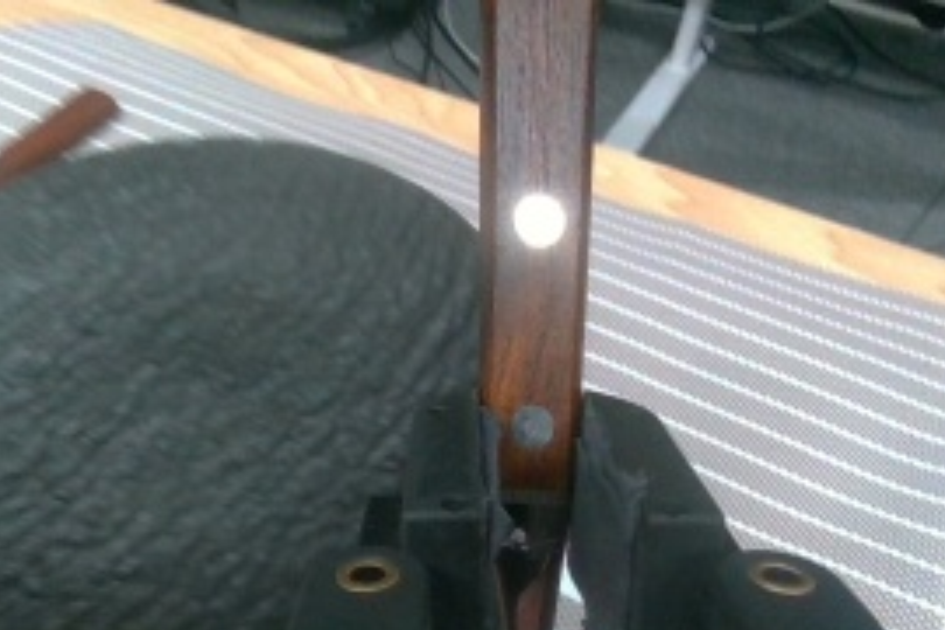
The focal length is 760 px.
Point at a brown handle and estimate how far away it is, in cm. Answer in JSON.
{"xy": [554, 92], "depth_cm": 8.2}
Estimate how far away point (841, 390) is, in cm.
25.7
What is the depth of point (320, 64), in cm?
39.7
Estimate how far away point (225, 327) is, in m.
0.246
